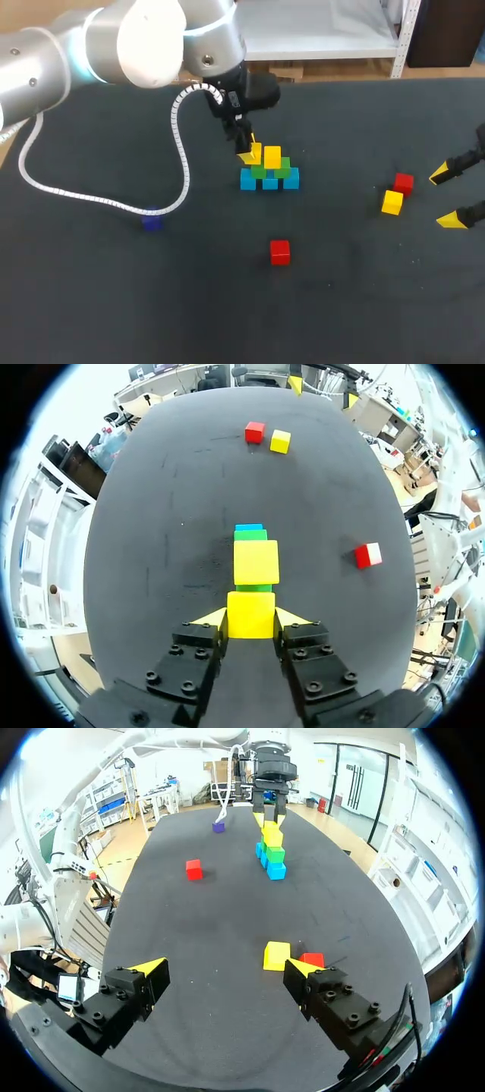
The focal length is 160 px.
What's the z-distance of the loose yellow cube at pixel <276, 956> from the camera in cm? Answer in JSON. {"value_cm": 18.8}
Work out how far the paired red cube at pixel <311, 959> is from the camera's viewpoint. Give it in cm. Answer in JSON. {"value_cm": 18.2}
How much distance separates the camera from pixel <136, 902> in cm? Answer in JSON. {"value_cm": 29.0}
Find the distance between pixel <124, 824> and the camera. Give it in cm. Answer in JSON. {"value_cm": 292.8}
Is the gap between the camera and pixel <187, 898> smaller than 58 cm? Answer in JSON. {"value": true}
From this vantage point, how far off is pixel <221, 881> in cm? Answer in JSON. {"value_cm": 32.6}
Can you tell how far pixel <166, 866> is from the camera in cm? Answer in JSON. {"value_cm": 36.8}
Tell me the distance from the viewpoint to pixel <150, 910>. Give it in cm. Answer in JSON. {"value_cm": 27.7}
